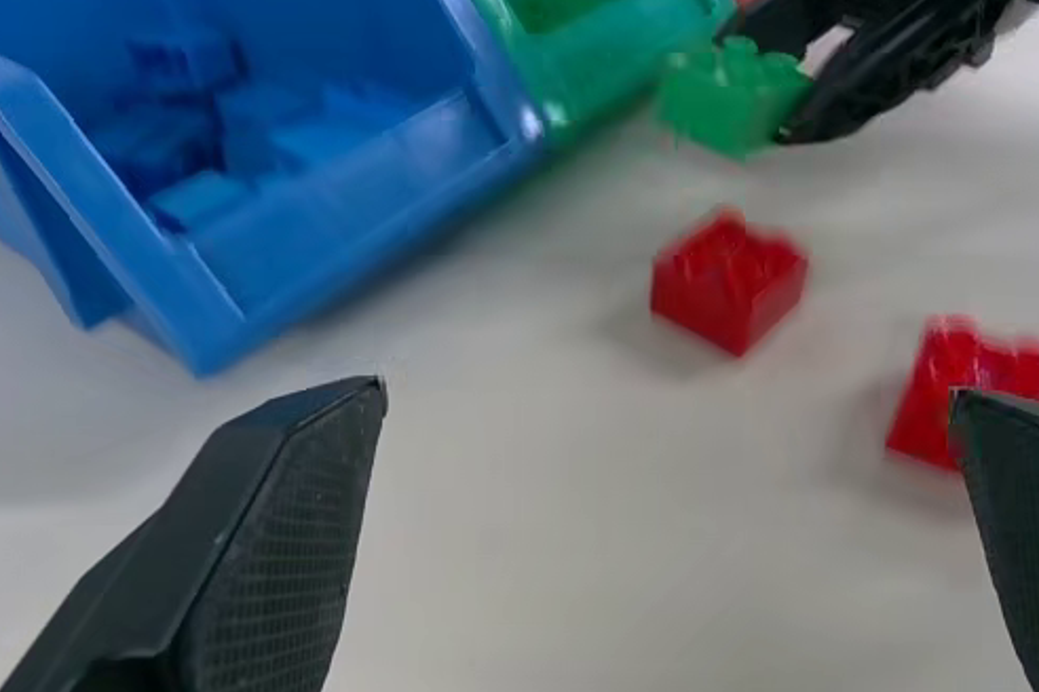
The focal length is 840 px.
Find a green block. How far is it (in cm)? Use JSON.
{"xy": [729, 93], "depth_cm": 24.8}
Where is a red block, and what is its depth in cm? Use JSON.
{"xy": [729, 281], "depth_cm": 21.9}
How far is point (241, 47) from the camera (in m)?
0.28
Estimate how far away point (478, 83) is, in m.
0.23
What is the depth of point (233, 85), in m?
0.28
